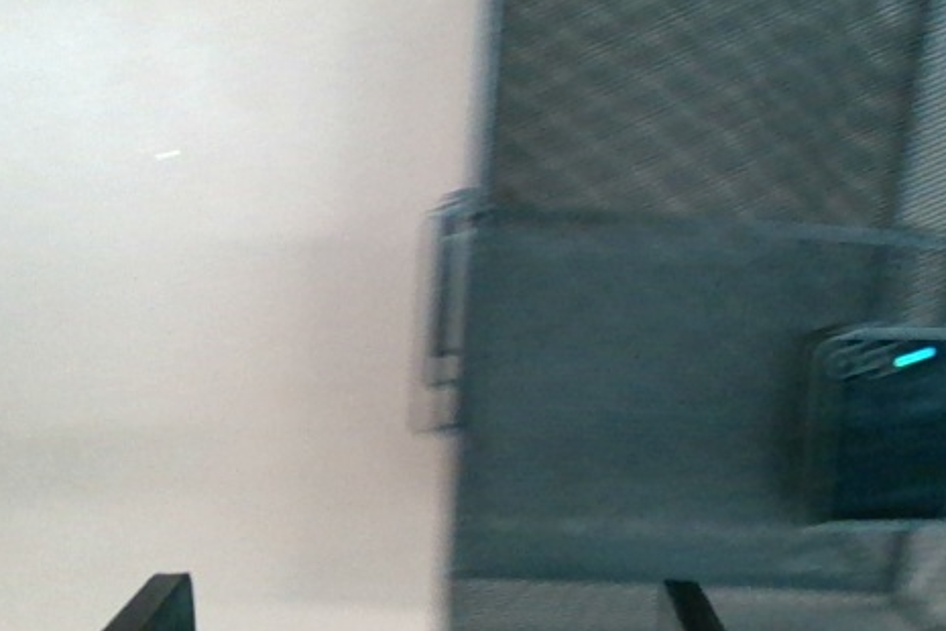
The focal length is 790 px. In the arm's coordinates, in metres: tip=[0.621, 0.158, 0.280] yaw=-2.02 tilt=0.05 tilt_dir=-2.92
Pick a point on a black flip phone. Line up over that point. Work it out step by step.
Black flip phone: pixel (898, 424)
Going straight down, the gripper lands at: (441, 400)
Error right in the picture ≈ 0.182 m
Error up in the picture ≈ -0.011 m
Picture right, in the arm's axes = (cos(yaw), sin(yaw)) = (cos(-2.02), sin(-2.02)) = (-0.434, -0.901)
Picture up, in the arm's axes = (-sin(yaw), cos(yaw)) = (0.901, -0.434)
Move = error right × picture right + error up × picture up = 0.182 × (-0.434, -0.901) + (-0.011) × (0.901, -0.434) = (-0.089, -0.159) m
New position = tip + move = (0.621, 0.158) + (-0.089, -0.159) = (0.532, -0.001) m
Distance to move = √((-0.089)² + (-0.159)²) = 0.182 m
Lined up already (within 0.02 m)? 0.182 ≥ 0.02, so no
